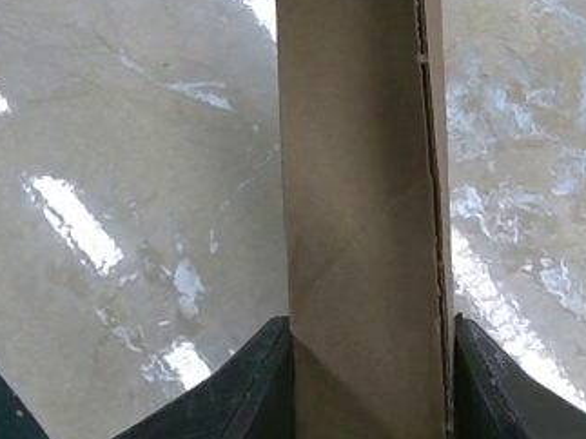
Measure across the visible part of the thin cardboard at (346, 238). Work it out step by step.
Physical size ≈ 2.9 cm
Opposite edges: (289, 241), (445, 234)
Apparent size = √((445 − 289)² + (241 − 234)²) = 156 px
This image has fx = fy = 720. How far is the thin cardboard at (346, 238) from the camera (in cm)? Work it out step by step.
Distance = focal length × physical size / apparent size = 720 × 2.9 / 156 = 13.4 cm
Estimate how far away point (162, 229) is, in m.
0.261
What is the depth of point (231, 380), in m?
0.106
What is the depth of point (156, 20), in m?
0.264
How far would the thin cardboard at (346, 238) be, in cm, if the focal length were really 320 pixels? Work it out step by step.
Distance = focal length × physical size / apparent size = 320 × 2.9 / 156 = 5.9 cm
